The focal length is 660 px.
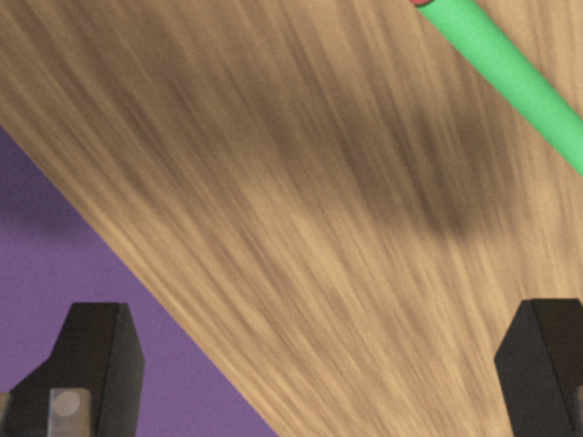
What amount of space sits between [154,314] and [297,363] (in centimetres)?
4.5

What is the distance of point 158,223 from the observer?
0.497 ft

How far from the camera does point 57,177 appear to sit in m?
0.141

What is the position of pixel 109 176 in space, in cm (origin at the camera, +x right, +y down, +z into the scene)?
(-4.0, -0.9, 14.1)

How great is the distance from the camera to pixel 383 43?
120 millimetres

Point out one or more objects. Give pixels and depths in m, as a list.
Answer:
- pen [525, 88]: 0.119 m

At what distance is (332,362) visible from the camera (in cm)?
19.3

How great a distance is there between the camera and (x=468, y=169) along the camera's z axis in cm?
14.2

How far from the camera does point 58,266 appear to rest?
163 mm

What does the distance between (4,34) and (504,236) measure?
11.6 cm

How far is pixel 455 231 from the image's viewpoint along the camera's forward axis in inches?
6.12

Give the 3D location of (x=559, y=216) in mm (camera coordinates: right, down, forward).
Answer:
(61, 0, 153)

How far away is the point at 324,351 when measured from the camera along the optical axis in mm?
189
